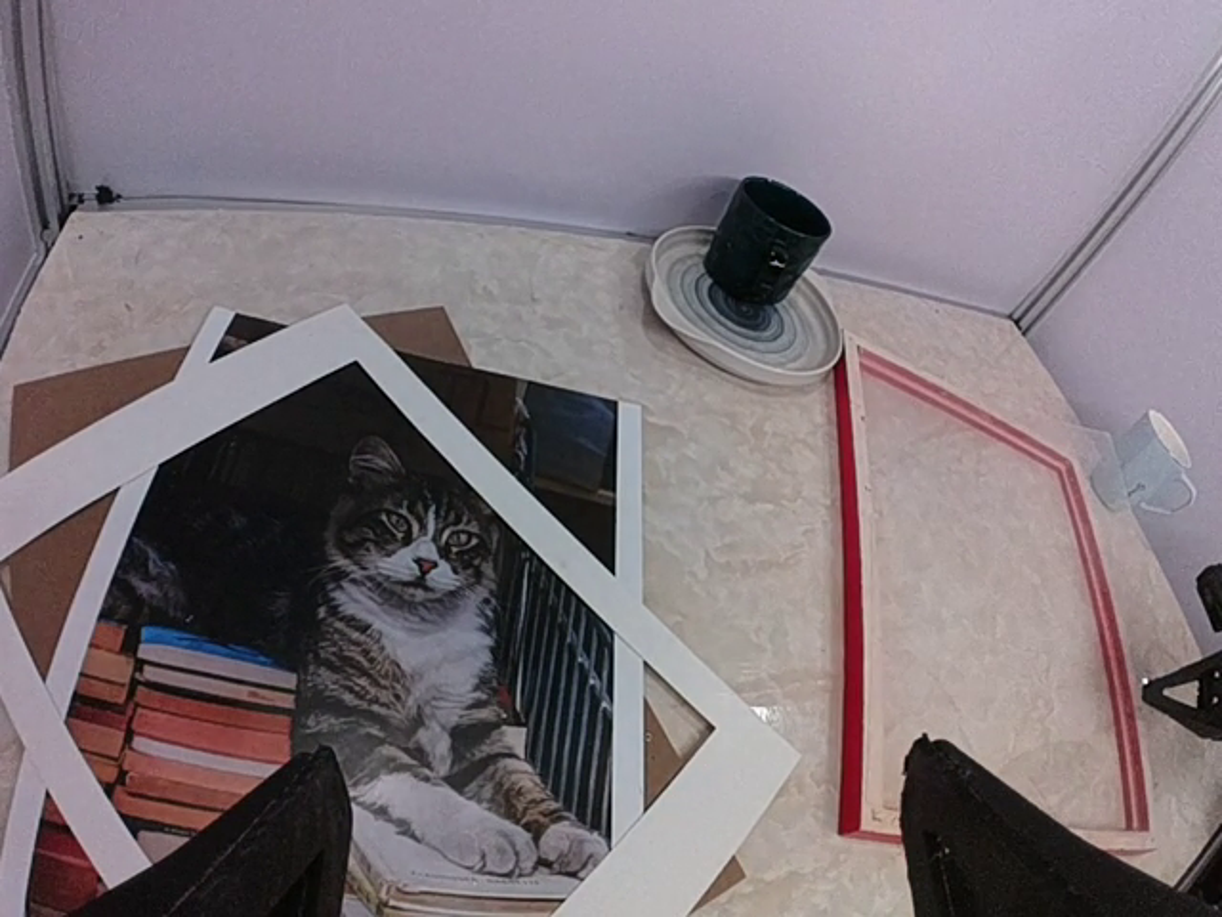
Of the white mug at pixel (x=1152, y=467) and the brown cardboard board at pixel (x=58, y=405), the one sitting further away is the white mug.
From the image, the width of the dark cup at pixel (x=770, y=237) is estimated at 82 millimeters.
A straight line from the white mug at pixel (x=1152, y=467) to the dark cup at pixel (x=770, y=237) would be 503 millimeters long.
By my estimate, the dark cup at pixel (x=770, y=237) is 514 millimeters from the camera.
